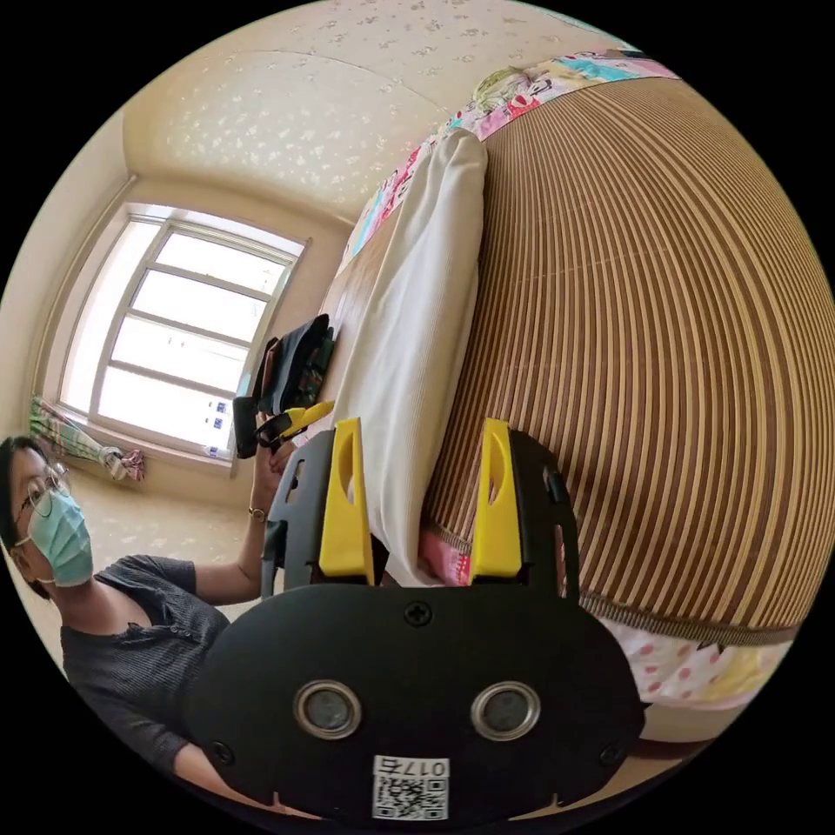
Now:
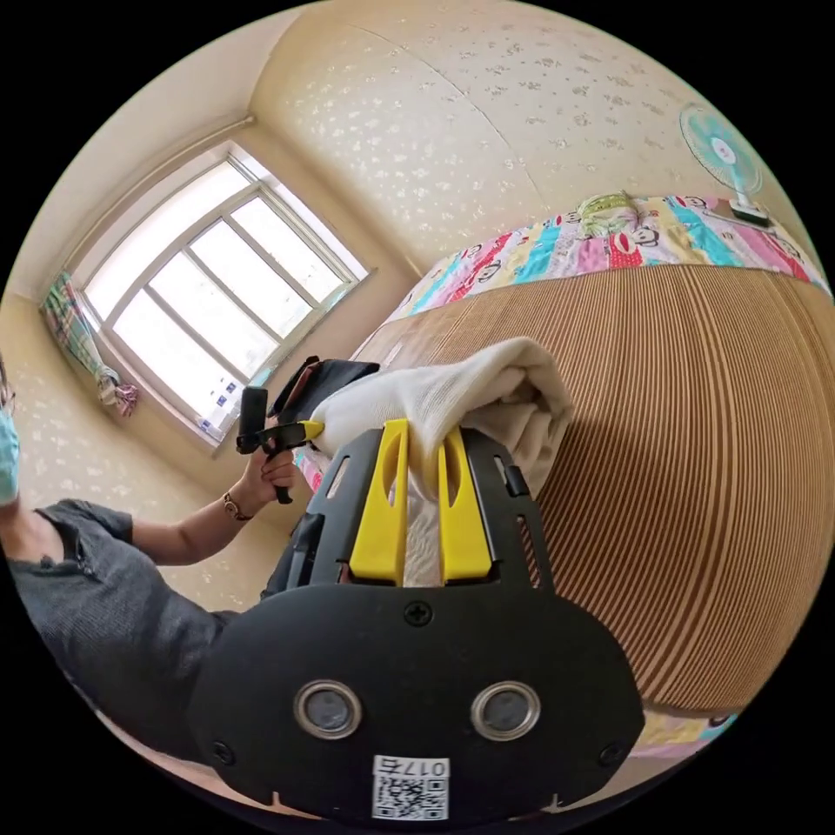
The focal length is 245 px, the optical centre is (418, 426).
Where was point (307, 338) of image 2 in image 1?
[270, 331]
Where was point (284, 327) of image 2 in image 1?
[248, 331]
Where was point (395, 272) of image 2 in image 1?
[329, 233]
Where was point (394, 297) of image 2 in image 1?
[336, 254]
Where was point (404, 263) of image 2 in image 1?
[334, 221]
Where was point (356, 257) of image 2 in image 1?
[286, 237]
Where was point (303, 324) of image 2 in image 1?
[264, 320]
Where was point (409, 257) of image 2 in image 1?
[336, 214]
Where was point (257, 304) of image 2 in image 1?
[214, 323]
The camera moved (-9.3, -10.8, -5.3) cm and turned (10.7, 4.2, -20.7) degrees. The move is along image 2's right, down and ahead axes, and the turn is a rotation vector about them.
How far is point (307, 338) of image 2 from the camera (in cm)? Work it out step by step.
Match in image 1: (270, 331)
Lens distortion: too large to triangulate
Depth: about 153.8 cm
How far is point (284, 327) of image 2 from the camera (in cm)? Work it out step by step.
Match in image 1: (248, 331)
Lens distortion: too large to triangulate
Depth: about 160.0 cm
